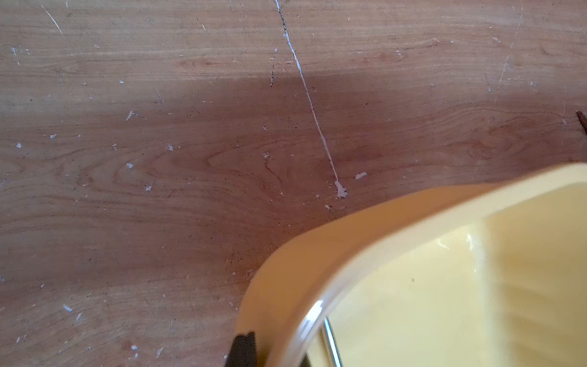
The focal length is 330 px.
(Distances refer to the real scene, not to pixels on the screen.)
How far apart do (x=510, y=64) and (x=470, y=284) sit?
23.8cm

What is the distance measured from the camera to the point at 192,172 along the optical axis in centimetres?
22.3

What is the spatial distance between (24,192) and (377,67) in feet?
0.90

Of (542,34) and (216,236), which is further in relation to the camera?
(542,34)

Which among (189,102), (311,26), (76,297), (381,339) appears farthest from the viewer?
(311,26)

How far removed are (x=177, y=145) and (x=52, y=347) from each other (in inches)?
5.40

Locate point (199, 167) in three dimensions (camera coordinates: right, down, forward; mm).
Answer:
(-67, -11, 225)

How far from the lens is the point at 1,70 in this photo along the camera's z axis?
0.645ft

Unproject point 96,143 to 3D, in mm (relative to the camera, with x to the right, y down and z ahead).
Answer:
(-133, -25, 207)

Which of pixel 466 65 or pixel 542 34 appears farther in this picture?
pixel 542 34

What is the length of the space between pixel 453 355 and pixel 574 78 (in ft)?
1.04

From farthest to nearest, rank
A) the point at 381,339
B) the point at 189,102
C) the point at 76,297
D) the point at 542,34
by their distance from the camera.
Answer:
the point at 542,34
the point at 189,102
the point at 76,297
the point at 381,339

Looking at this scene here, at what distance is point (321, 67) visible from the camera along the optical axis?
10.28 inches

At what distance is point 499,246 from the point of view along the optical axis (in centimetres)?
17.9

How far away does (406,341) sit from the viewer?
168 millimetres

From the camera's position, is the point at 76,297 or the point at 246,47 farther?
the point at 246,47

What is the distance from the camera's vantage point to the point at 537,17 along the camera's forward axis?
13.71 inches

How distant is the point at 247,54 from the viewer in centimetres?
24.5

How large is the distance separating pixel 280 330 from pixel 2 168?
8.61 inches

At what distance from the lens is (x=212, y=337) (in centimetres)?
21.3

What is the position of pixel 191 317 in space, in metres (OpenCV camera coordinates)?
(-0.067, 0.081, 0.211)

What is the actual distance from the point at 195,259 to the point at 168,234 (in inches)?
0.94

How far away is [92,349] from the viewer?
0.628 feet
